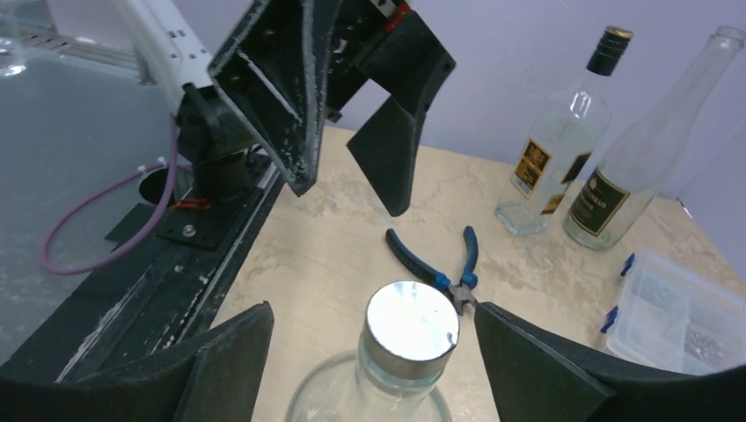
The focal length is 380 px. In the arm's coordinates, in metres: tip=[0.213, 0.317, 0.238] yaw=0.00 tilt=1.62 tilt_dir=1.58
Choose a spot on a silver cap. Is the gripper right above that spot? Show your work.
Silver cap: pixel (410, 330)
Spot straight below the gripper: (373, 309)
Error right in the image ≈ 0.010 m
Error up in the image ≈ -0.016 m
Image right, in the arm's axes = (cos(yaw), sin(yaw)) = (cos(0.00), sin(0.00)) = (1.000, 0.000)
Image up, in the arm's axes = (-sin(yaw), cos(yaw)) = (0.000, 1.000)
Move = error right × image right + error up × image up = 0.010 × (1.000, 0.000) + (-0.016) × (0.000, 1.000) = (0.010, -0.016) m
Target = tip + move = (0.213, 0.317) + (0.010, -0.016) = (0.223, 0.301) m
Length of the move = √(0.010² + (-0.016)²) = 0.019 m
Lined up (within 0.02 m)? 0.019 < 0.02, so yes
